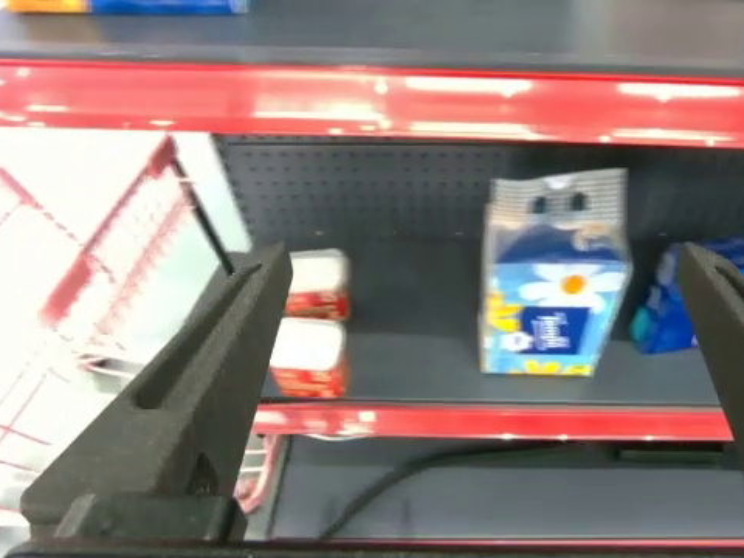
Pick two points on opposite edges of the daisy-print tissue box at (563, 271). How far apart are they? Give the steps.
Physical span ≈ 14.7 cm
Endpoints: (483, 270), (628, 273)
Apparent span = √((628 - 483)² + (273 - 270)²) = 145 px
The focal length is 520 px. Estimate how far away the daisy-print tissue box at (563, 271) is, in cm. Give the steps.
Depth = focal length × physical span / apparent span = 520 × 14.7 / 145 = 52.7 cm
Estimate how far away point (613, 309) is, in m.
0.564
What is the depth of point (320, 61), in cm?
31.8
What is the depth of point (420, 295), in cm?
76.7
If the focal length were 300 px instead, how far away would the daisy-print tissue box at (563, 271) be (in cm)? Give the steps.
Depth = focal length × physical span / apparent span = 300 × 14.7 / 145 = 30.4 cm
